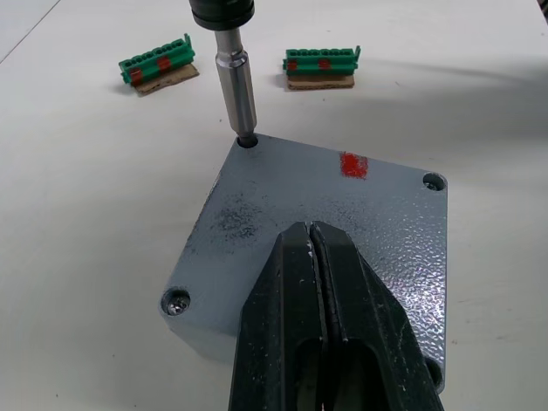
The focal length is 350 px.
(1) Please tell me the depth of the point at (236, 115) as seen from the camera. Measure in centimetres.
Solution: Roughly 11.0 cm.
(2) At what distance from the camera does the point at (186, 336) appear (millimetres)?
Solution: Roughly 101 mm.
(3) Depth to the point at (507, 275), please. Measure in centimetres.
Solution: Roughly 14.9 cm.
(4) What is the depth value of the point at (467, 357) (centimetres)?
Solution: Roughly 13.1 cm.
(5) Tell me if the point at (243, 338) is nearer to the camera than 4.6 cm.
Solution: No.
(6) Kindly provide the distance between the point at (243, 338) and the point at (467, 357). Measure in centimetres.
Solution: Roughly 11.3 cm.
